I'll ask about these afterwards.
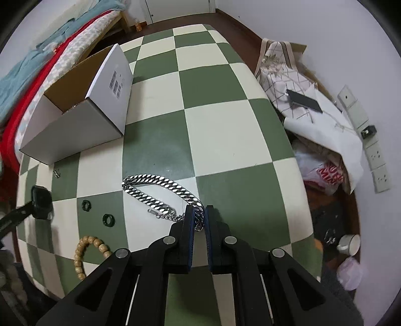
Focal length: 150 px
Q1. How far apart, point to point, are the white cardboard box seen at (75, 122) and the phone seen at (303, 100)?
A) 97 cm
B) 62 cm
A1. B

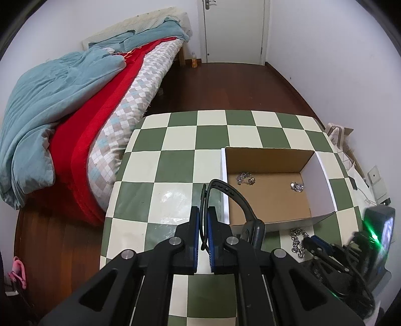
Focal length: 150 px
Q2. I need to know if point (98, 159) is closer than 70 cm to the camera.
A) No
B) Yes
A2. B

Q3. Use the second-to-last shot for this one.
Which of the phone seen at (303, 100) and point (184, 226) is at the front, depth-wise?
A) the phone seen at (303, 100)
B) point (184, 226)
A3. B

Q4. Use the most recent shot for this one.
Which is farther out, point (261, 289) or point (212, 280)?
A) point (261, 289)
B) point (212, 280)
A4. B

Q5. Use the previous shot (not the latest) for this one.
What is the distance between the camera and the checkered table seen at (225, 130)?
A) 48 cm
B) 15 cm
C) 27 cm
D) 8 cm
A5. B

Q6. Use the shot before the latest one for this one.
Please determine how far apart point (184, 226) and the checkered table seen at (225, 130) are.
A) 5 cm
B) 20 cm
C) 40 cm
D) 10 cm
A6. D

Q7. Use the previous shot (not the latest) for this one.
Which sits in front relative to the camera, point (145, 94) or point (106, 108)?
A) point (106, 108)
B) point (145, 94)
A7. A

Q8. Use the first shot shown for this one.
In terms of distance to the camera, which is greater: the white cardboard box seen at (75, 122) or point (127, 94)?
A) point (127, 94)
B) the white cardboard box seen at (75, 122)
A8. A

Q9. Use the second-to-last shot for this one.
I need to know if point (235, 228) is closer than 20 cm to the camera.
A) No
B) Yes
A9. B

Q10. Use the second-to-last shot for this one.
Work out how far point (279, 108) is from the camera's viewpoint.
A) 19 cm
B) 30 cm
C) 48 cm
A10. C

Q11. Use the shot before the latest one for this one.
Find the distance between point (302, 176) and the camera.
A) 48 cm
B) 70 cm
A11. A

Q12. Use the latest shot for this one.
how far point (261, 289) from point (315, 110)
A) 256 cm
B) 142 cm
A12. B

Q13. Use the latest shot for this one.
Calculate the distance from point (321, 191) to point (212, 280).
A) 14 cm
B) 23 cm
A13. B

